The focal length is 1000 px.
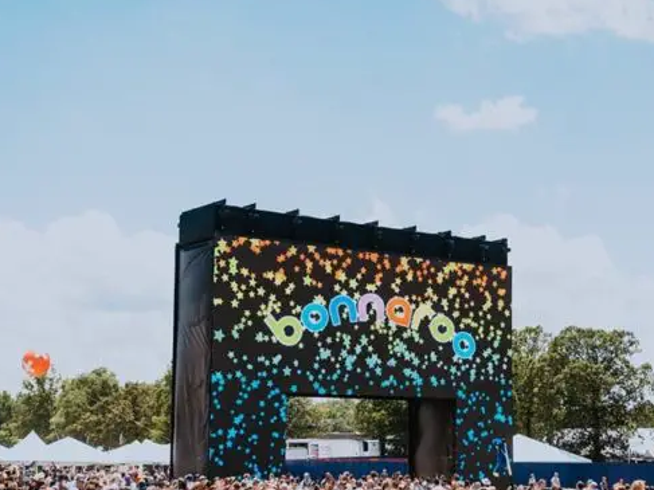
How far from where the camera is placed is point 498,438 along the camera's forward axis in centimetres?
3326

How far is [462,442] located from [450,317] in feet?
13.5

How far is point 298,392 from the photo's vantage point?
30.2m

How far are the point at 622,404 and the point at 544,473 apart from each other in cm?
3015

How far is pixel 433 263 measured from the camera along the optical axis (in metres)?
32.7

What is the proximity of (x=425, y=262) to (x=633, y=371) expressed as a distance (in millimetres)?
41762

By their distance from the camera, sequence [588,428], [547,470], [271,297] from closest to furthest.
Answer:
[271,297]
[547,470]
[588,428]

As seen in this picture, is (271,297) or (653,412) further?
(653,412)

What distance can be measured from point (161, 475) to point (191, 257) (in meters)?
6.78

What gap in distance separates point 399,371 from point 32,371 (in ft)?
174

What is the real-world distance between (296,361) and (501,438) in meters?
8.13

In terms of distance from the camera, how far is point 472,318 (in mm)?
33213

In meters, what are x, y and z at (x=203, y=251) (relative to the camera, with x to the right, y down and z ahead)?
(-3.60, 0.20, 29.62)

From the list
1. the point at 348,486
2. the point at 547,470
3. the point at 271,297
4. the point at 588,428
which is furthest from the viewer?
the point at 588,428

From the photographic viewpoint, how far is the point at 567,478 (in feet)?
131

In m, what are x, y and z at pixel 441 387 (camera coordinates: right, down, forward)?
(3.70, 4.63, 32.35)

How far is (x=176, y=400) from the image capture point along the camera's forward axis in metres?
30.5

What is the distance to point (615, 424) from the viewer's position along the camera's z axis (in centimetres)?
6771

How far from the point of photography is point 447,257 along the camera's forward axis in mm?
33119

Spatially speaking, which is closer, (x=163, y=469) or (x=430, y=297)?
(x=430, y=297)

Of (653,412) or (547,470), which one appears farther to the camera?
(653,412)

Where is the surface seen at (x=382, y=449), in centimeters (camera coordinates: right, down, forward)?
(400, 1488, 7262)

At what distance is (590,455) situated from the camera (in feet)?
223
